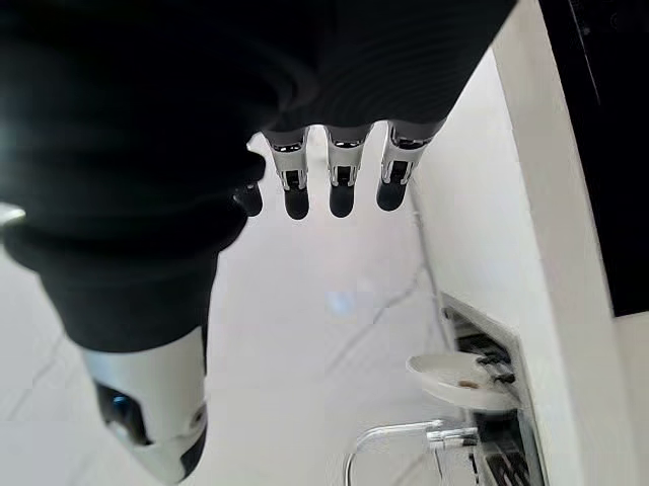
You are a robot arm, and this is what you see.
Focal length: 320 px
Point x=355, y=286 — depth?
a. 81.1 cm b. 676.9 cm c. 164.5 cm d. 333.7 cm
a.
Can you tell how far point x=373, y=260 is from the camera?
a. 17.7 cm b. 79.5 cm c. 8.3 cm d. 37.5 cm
b.
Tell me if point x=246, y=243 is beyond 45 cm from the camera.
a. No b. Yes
b.
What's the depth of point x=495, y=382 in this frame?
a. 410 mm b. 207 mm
a.
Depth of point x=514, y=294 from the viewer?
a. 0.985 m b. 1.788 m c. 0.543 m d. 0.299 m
d.
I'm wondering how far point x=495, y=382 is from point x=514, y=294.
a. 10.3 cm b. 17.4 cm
b.
